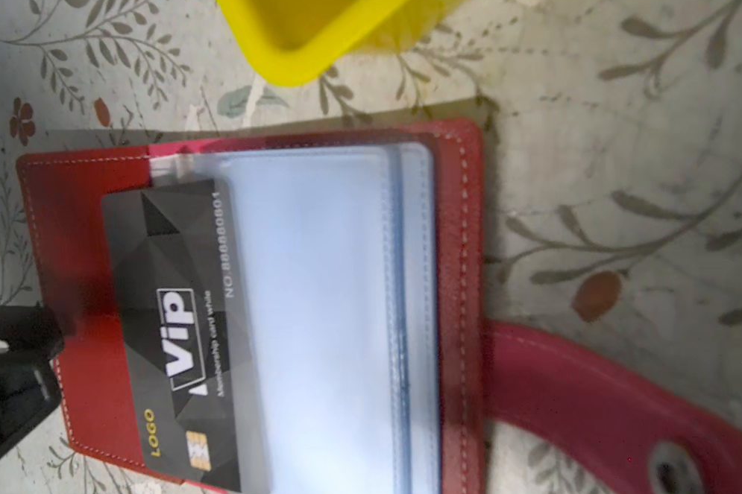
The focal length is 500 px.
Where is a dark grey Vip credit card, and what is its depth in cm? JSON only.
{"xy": [166, 225], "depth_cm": 12.6}
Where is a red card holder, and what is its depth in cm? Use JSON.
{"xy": [67, 182], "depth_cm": 14.9}
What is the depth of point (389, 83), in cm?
11.6
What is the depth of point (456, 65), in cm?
10.9
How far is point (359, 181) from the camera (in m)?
0.10
